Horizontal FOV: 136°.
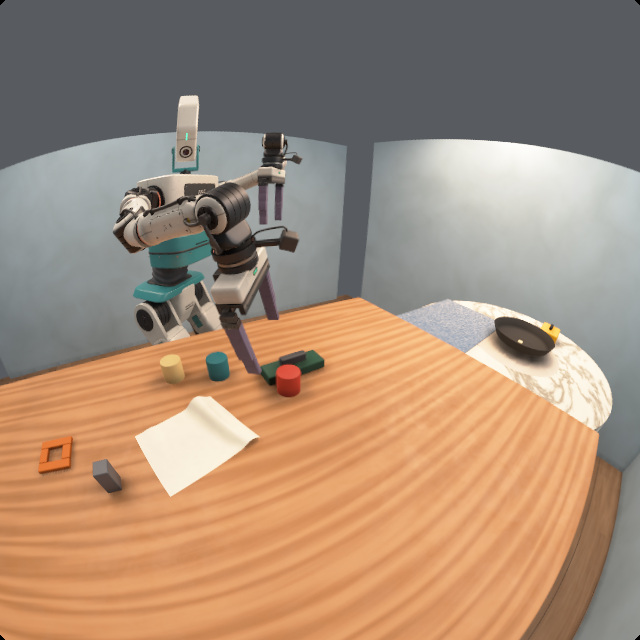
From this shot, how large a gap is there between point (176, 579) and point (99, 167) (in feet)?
7.451

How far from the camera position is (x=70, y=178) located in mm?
1151

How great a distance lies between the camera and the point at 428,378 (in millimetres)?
628

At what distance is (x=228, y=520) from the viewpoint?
0.977ft

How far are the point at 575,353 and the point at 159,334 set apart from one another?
1693 mm

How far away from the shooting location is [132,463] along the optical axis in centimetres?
34.8

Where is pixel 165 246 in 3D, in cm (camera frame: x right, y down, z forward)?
(-54.3, -25.9, 82.1)

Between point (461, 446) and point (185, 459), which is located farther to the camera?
point (461, 446)

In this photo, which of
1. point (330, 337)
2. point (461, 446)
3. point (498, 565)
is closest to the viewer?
point (498, 565)

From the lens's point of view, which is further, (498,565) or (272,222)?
(272,222)

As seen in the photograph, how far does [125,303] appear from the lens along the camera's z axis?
5.880 ft

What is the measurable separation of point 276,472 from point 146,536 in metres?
0.238

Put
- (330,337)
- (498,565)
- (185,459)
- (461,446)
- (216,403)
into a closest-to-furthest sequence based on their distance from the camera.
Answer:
(498,565) → (185,459) → (461,446) → (216,403) → (330,337)

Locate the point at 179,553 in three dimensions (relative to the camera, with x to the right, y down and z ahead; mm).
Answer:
(-190, 316, 233)

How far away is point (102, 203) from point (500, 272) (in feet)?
9.303

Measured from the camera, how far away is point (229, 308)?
1.220 feet

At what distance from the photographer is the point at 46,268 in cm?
126.8

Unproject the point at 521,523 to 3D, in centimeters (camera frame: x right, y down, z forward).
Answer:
(32.7, 33.0, 26.1)

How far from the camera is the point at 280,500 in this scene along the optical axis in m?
0.340

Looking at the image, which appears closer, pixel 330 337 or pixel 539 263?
pixel 330 337

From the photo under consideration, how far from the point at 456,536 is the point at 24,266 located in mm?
2686

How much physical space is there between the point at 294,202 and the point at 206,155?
91.5 centimetres

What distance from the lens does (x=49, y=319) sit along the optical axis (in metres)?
1.395
